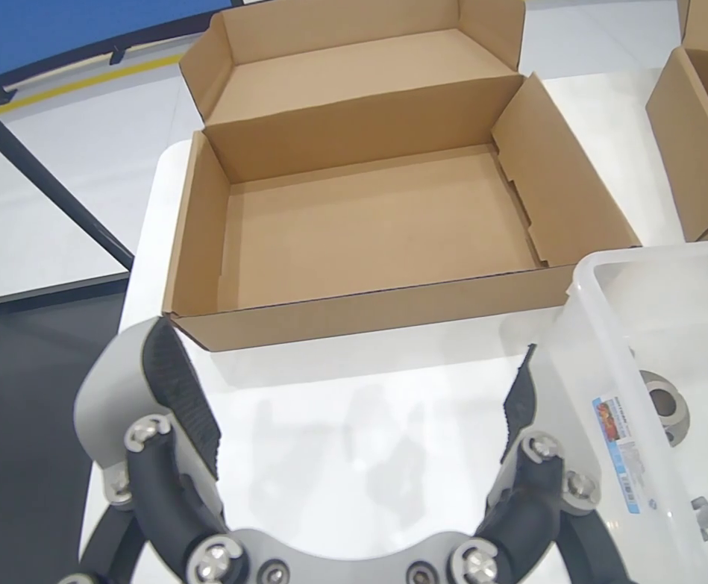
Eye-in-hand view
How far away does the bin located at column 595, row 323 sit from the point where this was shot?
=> Around 191 millimetres.
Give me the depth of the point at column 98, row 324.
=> Around 503 millimetres.
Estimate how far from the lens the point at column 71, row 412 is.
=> Around 425 millimetres.
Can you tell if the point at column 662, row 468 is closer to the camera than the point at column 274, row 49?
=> Yes.
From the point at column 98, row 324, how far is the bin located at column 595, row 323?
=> Around 601 millimetres.
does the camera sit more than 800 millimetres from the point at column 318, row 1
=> No.
